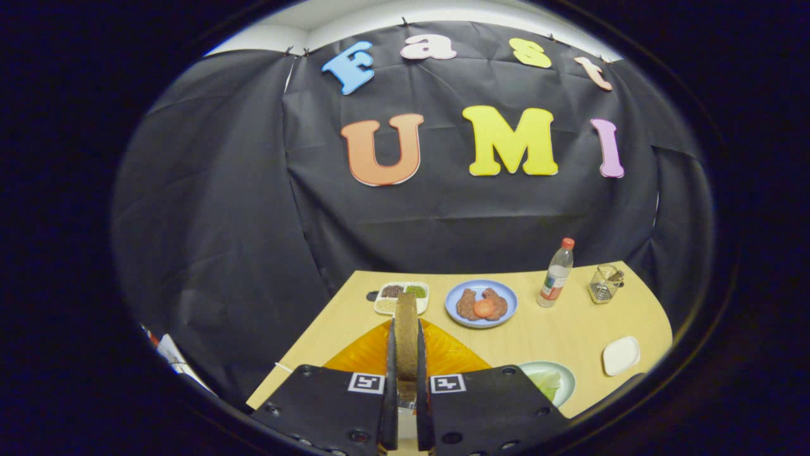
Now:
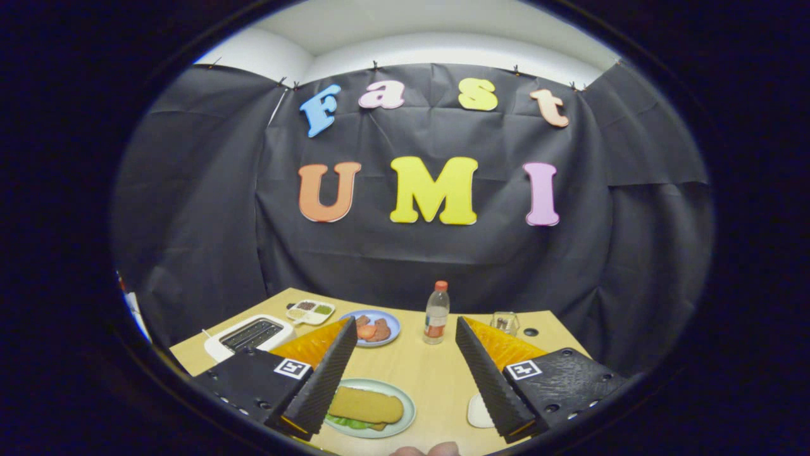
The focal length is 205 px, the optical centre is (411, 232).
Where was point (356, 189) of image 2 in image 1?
[423, 142]
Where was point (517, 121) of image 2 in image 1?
[572, 80]
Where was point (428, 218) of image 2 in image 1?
[511, 169]
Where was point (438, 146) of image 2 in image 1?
[510, 96]
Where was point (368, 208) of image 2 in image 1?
[441, 162]
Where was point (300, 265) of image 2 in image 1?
[362, 241]
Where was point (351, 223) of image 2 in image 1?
[422, 183]
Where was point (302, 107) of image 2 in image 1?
[325, 68]
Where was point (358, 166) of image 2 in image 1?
[420, 117]
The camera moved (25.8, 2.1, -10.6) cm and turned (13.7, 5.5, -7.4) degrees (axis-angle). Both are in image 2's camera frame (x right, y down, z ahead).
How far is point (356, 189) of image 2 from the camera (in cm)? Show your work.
In image 1: (423, 142)
Lens distortion: too large to triangulate
Depth by eye ≈ 86.3 cm
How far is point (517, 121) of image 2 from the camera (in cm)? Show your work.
In image 1: (572, 80)
Lens distortion: too large to triangulate
Depth by eye ≈ 69.4 cm
